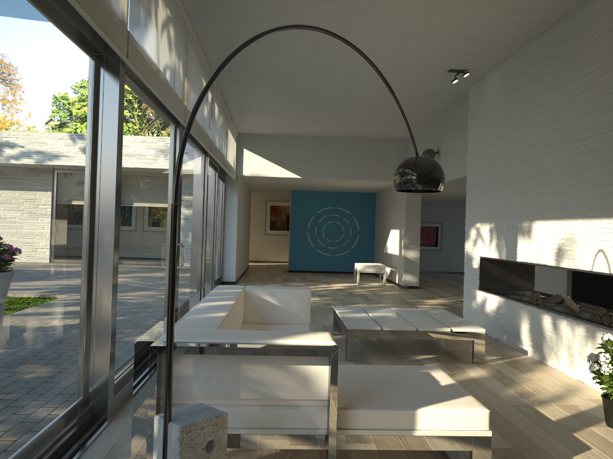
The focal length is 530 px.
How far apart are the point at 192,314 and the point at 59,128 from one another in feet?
3.81

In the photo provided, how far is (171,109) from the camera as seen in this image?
14.1 feet

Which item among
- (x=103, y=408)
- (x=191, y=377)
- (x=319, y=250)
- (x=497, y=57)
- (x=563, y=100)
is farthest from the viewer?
(x=319, y=250)

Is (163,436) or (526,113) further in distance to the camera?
(526,113)

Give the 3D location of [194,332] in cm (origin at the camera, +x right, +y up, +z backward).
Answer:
(-50, -50, -240)

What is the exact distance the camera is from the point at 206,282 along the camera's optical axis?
26.2 feet

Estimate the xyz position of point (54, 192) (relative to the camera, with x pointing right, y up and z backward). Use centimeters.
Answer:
(-120, 14, -253)

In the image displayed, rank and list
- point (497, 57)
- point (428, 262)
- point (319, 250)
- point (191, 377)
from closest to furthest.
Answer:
point (191, 377), point (497, 57), point (319, 250), point (428, 262)

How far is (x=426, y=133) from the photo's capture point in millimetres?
9483

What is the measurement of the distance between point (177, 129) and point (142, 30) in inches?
60.2

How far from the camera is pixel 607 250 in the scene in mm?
3897

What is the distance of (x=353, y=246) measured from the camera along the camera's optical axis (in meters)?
14.3

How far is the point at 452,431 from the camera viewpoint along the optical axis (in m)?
2.30

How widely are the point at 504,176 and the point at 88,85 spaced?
4373mm

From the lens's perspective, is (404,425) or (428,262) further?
(428,262)

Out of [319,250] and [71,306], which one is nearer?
[71,306]

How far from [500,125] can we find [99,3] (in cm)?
455

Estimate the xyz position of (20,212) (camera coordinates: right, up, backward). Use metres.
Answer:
(-1.19, 0.04, -2.20)

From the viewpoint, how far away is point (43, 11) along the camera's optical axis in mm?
2338

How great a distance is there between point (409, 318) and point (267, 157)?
20.7 feet

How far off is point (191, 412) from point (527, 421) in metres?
2.30

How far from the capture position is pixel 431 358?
15.8 feet

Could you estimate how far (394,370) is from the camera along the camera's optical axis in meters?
2.93
